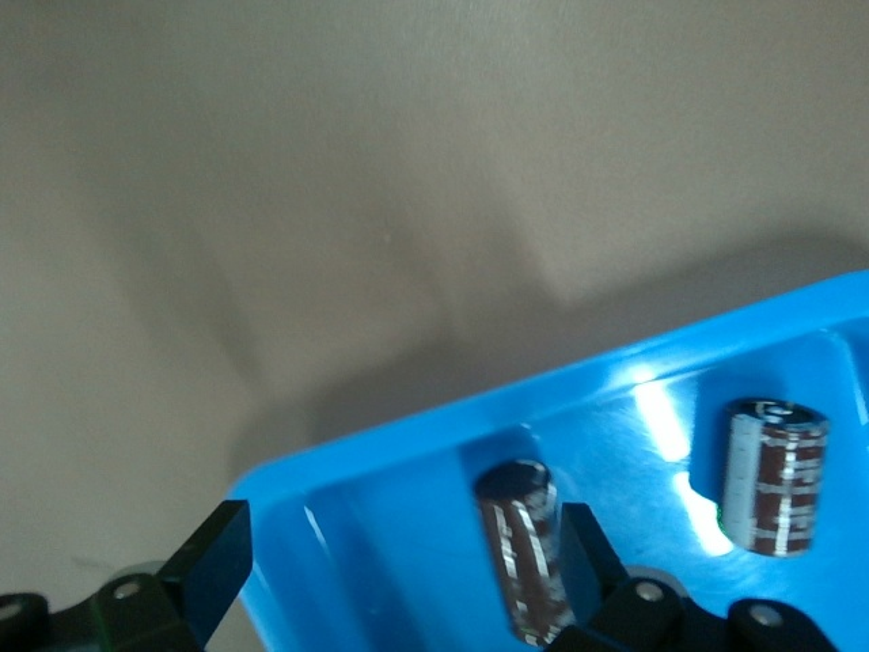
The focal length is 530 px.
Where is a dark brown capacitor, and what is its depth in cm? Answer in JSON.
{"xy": [777, 435], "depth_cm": 16.5}
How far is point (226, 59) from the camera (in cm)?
18.8
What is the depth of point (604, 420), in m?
0.199
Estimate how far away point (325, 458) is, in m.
0.183
